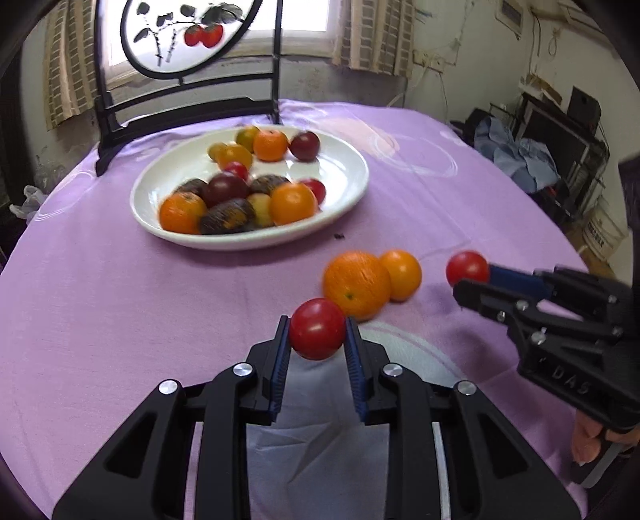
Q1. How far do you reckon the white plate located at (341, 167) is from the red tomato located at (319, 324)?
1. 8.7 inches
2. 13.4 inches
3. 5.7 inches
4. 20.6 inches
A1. 1

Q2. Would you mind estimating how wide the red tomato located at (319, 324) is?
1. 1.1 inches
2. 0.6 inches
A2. 1

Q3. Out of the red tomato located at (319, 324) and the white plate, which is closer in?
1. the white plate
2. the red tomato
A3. 2

